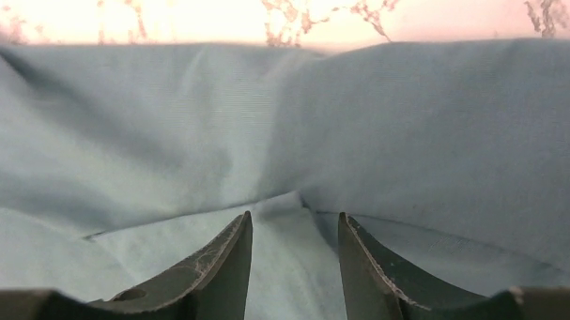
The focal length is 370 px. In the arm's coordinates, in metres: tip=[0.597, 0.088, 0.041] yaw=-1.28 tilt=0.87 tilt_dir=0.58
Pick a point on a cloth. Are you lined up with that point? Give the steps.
Cloth: at (460, 148)
Where the gripper would land if lowered vertically: (308, 217)
Error right in the image ≈ 0.063 m
Error up in the image ≈ 0.030 m
Image right, in the arm's axes = (cos(yaw), sin(yaw)) = (cos(-1.28), sin(-1.28)) = (0.287, -0.958)
Image up, in the arm's axes = (-sin(yaw), cos(yaw)) = (0.958, 0.287)
Move = error right × image right + error up × image up = 0.063 × (0.287, -0.958) + 0.030 × (0.958, 0.287) = (0.047, -0.052) m
New position = tip + move = (0.597, 0.088) + (0.047, -0.052) = (0.644, 0.036) m
Length of the move = √(0.047² + (-0.052)²) = 0.070 m
Lined up (within 0.02 m)? 0.070 ≥ 0.02, so no
